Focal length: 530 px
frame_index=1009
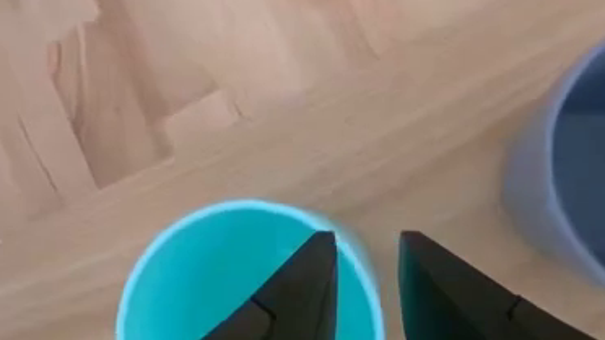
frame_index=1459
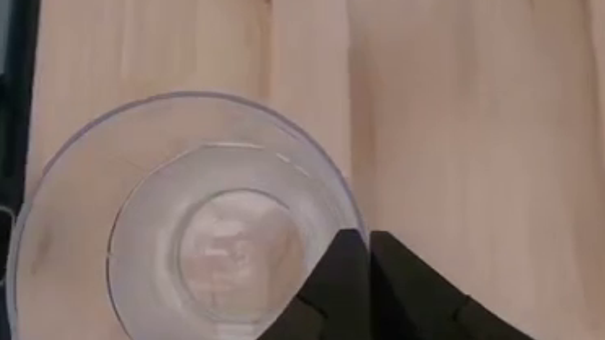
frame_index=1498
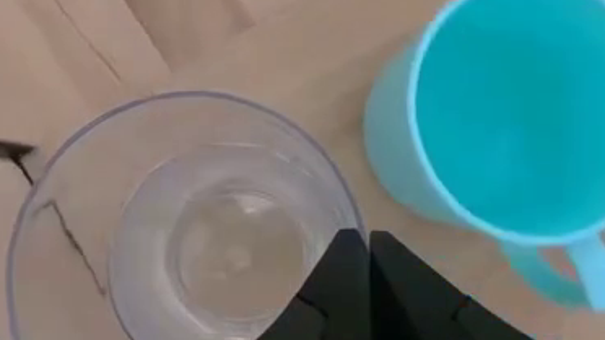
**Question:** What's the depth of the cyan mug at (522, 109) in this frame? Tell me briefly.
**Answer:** About 9.0 inches from the camera.

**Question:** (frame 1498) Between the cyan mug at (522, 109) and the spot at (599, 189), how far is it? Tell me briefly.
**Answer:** Around 2.6 inches, point to point.

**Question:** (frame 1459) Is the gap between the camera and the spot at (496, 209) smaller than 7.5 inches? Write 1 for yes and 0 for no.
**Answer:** 0

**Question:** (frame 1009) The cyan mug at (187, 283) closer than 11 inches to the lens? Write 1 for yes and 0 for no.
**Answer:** 1

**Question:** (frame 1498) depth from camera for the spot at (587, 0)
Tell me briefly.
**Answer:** Maybe 6.3 inches.

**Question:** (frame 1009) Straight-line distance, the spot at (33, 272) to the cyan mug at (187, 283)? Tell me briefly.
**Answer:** Straight line: 4.7 inches.

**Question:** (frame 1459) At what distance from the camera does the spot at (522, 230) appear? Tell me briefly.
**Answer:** 10.8 inches, roughly.

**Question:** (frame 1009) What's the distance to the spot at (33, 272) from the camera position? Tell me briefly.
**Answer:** It's about 10.8 inches away.

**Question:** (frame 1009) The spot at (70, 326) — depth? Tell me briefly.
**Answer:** Its depth is about 10.6 inches.

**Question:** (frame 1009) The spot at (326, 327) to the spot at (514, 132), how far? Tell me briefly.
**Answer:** Roughly 7.5 inches in a straight line.

